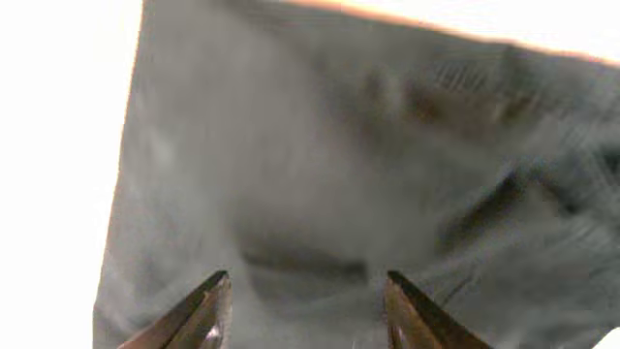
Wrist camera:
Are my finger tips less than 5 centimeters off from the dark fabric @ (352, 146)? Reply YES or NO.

NO

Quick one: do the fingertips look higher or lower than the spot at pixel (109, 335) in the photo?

higher

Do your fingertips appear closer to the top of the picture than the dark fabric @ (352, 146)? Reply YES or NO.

NO

